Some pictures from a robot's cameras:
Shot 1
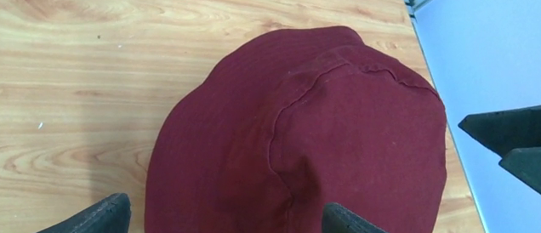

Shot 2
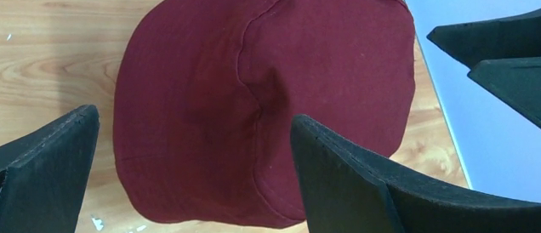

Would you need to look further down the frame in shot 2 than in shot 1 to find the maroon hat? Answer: no
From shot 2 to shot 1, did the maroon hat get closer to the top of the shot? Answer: no
